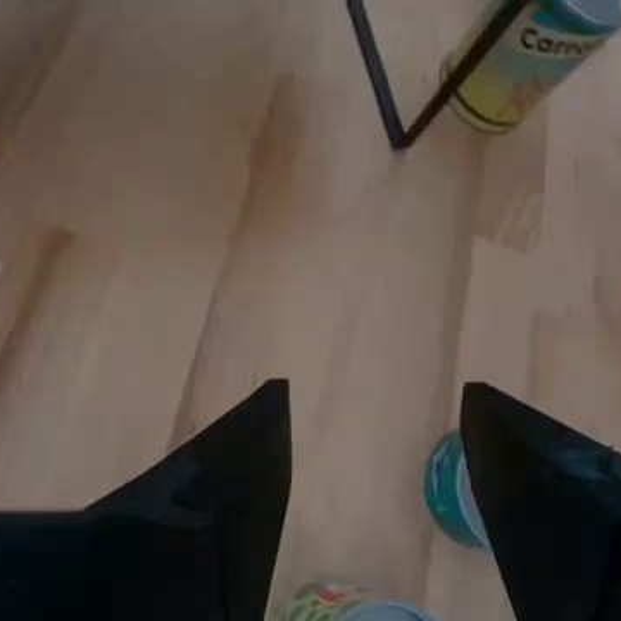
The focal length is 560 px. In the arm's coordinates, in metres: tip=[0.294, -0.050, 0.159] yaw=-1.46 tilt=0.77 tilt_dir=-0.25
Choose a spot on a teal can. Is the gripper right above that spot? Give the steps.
Teal can: pixel (454, 492)
Spot straight below the gripper: (240, 478)
Gap right in the image ≈ 0.098 m
Gap up in the image ≈ -0.006 m
Image right, in the arm's axes = (cos(yaw), sin(yaw)) = (cos(-1.46), sin(-1.46)) = (0.111, -0.994)
Image up, in the arm's axes = (-sin(yaw), cos(yaw)) = (0.994, 0.111)
Move = gap right × image right + gap up × image up = 0.098 × (0.111, -0.994) + (-0.006) × (0.994, 0.111) = (0.005, -0.098) m
Goal = tip + move = (0.294, -0.050) + (0.005, -0.098) = (0.299, -0.148) m
Distance to move = √(0.005² + (-0.098)²) = 0.098 m
Lined up (within 0.02 m)? 0.098 ≥ 0.02, so no
